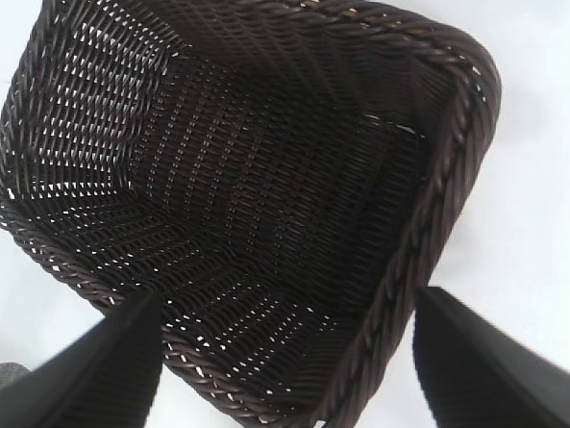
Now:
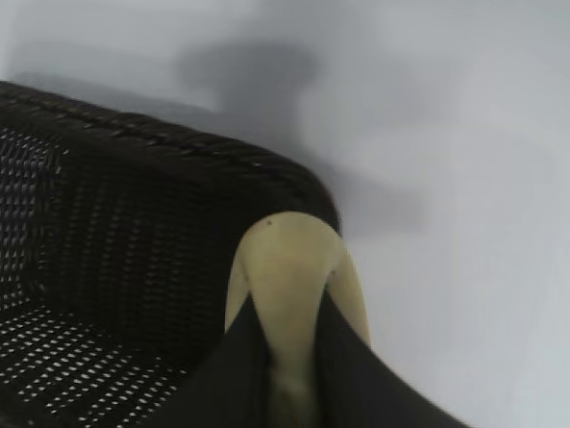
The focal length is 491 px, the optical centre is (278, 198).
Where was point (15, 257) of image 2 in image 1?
[111, 149]
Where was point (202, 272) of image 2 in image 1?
[296, 185]
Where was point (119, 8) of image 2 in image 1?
out of view
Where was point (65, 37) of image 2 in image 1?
out of view
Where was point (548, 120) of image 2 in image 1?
out of view
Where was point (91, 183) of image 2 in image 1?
[196, 87]
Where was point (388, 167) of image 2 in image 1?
[521, 97]
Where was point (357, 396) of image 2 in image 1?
on the gripper
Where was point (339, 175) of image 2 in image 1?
hidden
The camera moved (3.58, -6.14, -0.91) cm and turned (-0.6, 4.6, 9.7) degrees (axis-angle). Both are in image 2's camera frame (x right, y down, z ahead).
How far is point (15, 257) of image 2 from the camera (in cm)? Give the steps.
Match in image 1: (111, 149)
Lens distortion: small
With the camera's turn undone = (111, 149) rotated by (0.6, -4.6, -9.7) degrees = (59, 175)
Disparity in y = 175 - 257 = -82 px
Pixels from centre = 175 - 198 = -23 px
Depth = (focal length * move down - pixels from centre * move ahead) / disparity = (491 * (-6.14) - (-23) * (-0.91)) / (-82) = (-3014.74 - 20.93) / (-82) = -3035.67 / (-82) = 37.0 cm
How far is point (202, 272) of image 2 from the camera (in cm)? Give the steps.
Match in image 1: (296, 185)
Lens distortion: small
With the camera's turn undone = (296, 185) rotated by (0.6, -4.6, -9.7) degrees = (254, 180)
Disparity in y = 180 - 272 = -92 px
Pixels from centre = 180 - 198 = -18 px
Depth = (focal length * move down - pixels from centre * move ahead) / disparity = (491 * (-6.14) - (-18) * (-0.91)) / (-92) = (-3014.74 - 16.38) / (-92) = -3031.12 / (-92) = 32.9 cm
